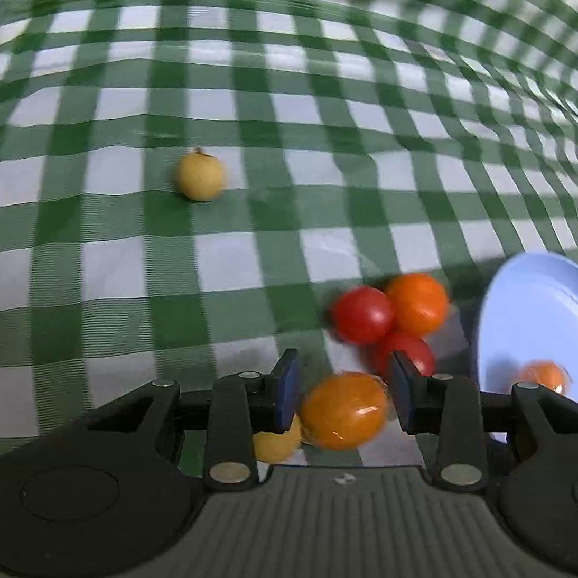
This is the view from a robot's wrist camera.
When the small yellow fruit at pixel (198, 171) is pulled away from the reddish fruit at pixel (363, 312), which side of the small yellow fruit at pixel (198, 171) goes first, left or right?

left

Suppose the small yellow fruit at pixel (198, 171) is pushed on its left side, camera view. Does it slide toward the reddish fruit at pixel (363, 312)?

yes

